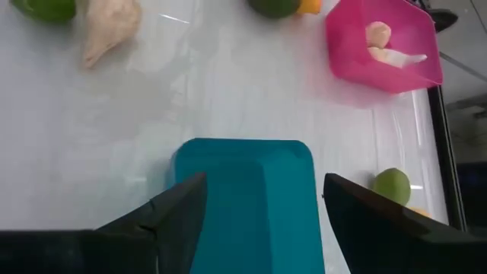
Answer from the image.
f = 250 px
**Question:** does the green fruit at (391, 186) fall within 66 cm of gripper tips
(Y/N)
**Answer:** Y

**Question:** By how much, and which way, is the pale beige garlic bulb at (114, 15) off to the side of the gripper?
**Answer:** left 11.3 cm

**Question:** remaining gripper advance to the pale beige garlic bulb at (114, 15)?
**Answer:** 11.7 cm

